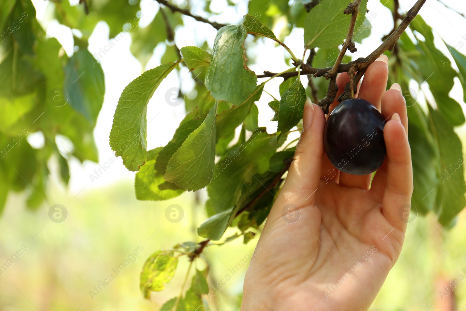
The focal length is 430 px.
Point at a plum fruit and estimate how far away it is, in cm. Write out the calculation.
Pixel: (355, 137)
Edge pixels: (352, 98), (358, 174)
Size in the image = sqrt((358 - 352)**2 + (174 - 98)**2) = 76 px
Actual size ~ 4.6 cm
Depth = focal length * actual size / size in the image = 430 * 4.6 / 76 = 26.0 cm
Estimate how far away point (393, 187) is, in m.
0.288
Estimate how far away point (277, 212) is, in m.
0.296
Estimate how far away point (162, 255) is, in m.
0.379
